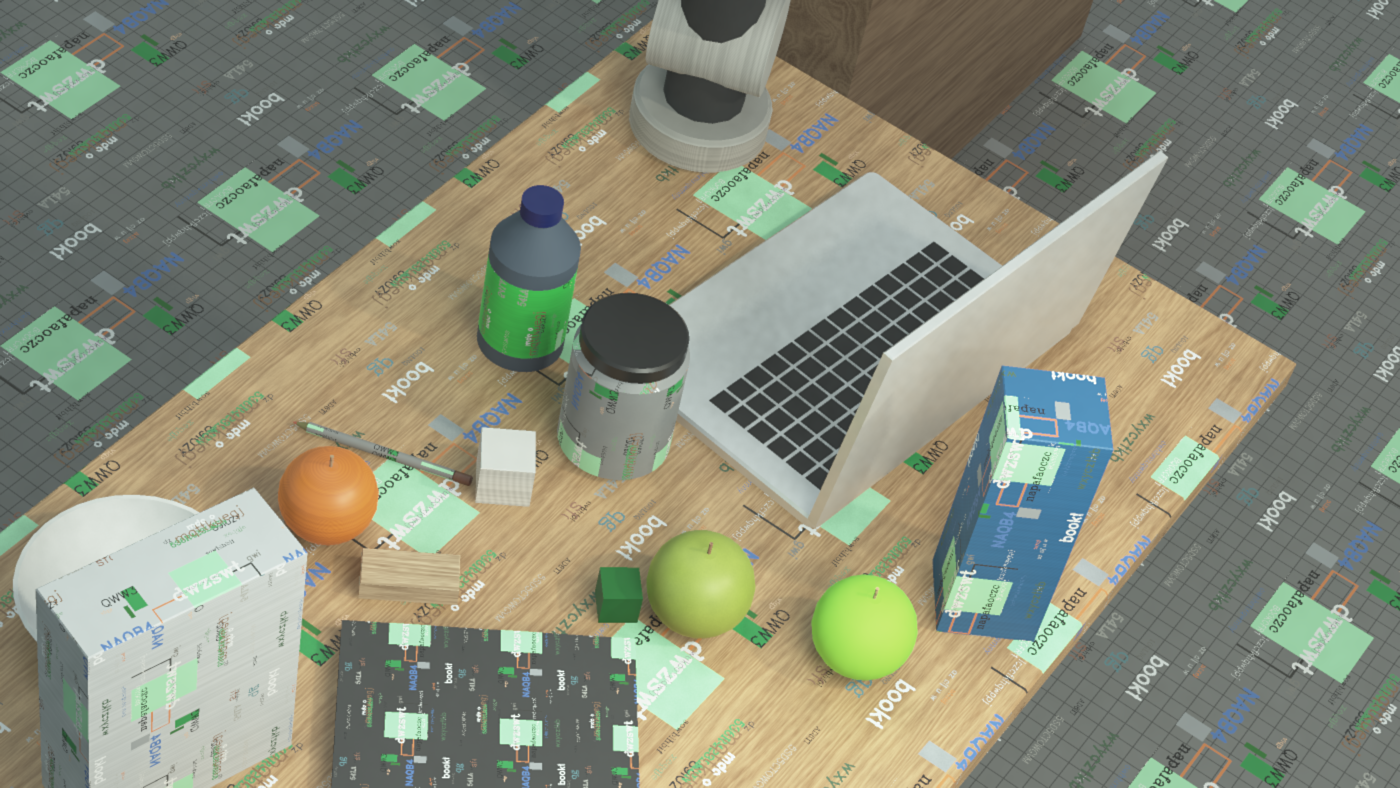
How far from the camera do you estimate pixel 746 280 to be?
208.1 cm

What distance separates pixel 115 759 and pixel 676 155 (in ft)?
2.449

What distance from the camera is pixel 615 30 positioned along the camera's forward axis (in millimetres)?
3404

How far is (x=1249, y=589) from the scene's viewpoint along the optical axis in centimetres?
295.4

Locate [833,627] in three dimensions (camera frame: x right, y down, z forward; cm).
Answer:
(8.9, 15.6, 182.1)

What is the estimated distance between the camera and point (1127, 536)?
1.985m

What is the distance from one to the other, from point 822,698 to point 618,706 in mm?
145

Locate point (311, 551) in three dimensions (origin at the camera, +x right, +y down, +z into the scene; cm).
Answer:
(-26.4, 10.7, 185.8)

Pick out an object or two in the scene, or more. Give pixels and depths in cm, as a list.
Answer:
- pen (386, 453): 191.8 cm

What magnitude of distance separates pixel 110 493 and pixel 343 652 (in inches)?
8.29

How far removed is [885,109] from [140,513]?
137.9cm

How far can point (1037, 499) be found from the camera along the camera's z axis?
70.49 inches

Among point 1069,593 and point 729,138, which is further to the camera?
point 729,138

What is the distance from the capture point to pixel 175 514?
1.818 metres

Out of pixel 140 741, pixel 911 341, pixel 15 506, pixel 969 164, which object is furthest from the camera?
pixel 969 164

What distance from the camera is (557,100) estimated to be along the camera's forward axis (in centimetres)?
220.1

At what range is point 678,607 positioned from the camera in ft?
5.967

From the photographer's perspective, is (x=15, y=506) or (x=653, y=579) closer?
(x=653, y=579)
